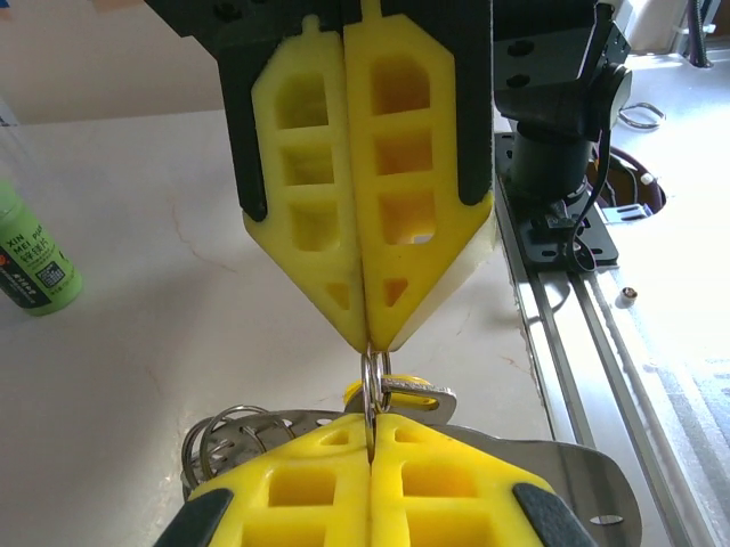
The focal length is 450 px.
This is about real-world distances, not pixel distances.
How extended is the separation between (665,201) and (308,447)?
16.74 inches

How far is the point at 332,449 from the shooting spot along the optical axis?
0.251ft

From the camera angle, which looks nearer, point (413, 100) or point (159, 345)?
point (413, 100)

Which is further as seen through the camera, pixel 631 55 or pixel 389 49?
pixel 631 55

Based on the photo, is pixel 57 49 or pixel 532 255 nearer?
pixel 532 255

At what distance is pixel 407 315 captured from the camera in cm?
8.8

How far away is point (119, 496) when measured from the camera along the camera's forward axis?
0.833 feet

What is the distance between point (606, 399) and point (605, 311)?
0.231 feet

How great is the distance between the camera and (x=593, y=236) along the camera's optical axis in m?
0.36

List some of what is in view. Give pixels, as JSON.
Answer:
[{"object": "keyring", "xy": [374, 382]}, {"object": "yellow key", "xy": [416, 396]}]

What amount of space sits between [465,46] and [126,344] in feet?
1.10

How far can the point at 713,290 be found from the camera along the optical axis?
1.038 feet

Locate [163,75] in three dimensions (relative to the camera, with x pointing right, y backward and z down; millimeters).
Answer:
(-300, -660, -293)

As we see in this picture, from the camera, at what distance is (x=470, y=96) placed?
77 mm

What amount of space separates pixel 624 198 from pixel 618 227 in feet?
0.15

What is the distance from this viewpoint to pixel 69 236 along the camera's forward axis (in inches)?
17.11

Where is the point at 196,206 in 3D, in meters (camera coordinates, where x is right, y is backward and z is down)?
(-0.170, -0.449, -0.066)

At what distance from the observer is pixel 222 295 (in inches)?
14.11
